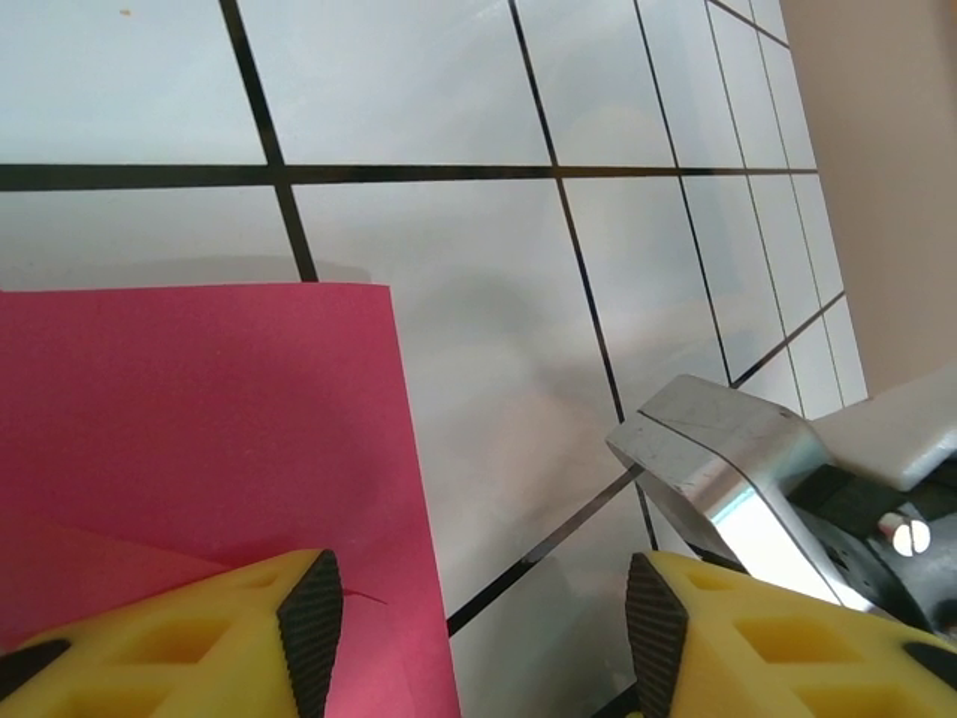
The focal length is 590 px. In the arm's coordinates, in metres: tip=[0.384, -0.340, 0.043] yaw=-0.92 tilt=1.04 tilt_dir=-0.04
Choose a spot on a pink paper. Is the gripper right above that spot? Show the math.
Pink paper: at (220, 425)
Spot straight below the gripper: (382, 569)
Gap right in the picture: about -0.034 m
Gap up in the picture: about 0.022 m
Picture right, in the arm's axes = (cos(yaw), sin(yaw)) = (cos(-0.92), sin(-0.92)) = (0.606, -0.796)
Picture up, in the arm's axes = (-sin(yaw), cos(yaw)) = (0.796, 0.606)
Move = gap right * picture right + gap up * picture up = -0.034 * (0.606, -0.796) + 0.022 * (0.796, 0.606) = (-0.003, 0.040) m
New position = tip + move = (0.384, -0.340) + (-0.003, 0.040) = (0.381, -0.300) m
Distance to move = sqrt((-0.003)^2 + 0.040^2) = 0.040 m
Lined up (within 0.02 m)? 0.040 >= 0.02, so no
